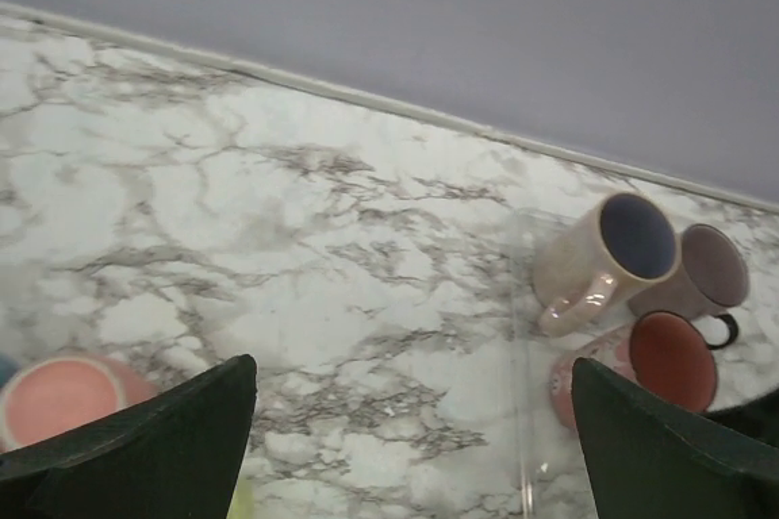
Q: Is it false that the pale pink mug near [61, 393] is closer to the camera than the handle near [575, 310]?
A: no
Q: From the middle of the image, which direction, left or right, should a sideways sweep go so that it reaches the border having never met the handle?
A: left
Q: If someone viewed this photo upside down, would the handle look lower than the pale pink mug to them?
A: yes
Q: Suppose the lens is sharp at the distance of the handle. Is the pale pink mug blurry from being in front of the focus or behind the focus?
A: in front of the focus
Q: Along the image's horizontal, which way should someone push the handle to move it toward the pale pink mug, right or left?
A: left
Q: From the wrist camera's view, if the gripper slides left, is it moving away from or toward the pale pink mug?
A: toward
